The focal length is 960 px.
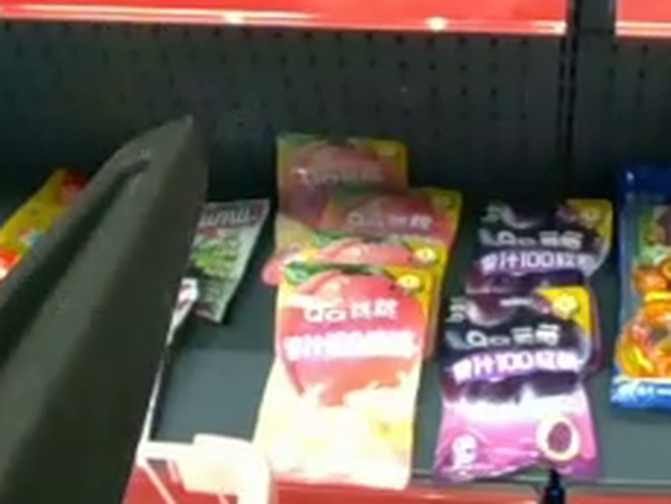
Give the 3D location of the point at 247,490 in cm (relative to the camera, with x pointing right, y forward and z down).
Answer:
(-3.5, 43.3, 10.2)

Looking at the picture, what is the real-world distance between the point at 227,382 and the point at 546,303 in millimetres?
242

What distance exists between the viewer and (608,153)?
0.78 meters

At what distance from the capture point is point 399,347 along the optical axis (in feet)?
2.27

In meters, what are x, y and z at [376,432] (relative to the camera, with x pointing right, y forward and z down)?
(0.031, 0.668, 0.122)

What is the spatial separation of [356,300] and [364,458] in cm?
11.9

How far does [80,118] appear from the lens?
0.88 meters

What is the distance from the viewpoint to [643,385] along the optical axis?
0.64m

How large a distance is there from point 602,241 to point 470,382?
0.537 ft

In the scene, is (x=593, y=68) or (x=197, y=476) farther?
(x=593, y=68)

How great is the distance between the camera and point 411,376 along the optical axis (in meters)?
0.68

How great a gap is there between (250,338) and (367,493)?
165mm

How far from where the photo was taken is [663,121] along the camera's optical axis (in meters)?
0.75

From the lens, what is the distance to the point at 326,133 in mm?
832

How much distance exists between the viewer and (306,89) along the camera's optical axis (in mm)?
808

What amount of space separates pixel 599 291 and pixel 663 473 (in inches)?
6.13

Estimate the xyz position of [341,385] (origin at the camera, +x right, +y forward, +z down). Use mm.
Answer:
(8, 689, 92)

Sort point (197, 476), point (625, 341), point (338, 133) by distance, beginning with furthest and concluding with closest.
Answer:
1. point (338, 133)
2. point (625, 341)
3. point (197, 476)

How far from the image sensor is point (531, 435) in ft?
2.10

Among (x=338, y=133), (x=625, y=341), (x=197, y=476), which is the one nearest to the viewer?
(x=197, y=476)

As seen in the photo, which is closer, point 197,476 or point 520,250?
point 197,476

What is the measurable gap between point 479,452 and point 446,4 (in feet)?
1.19
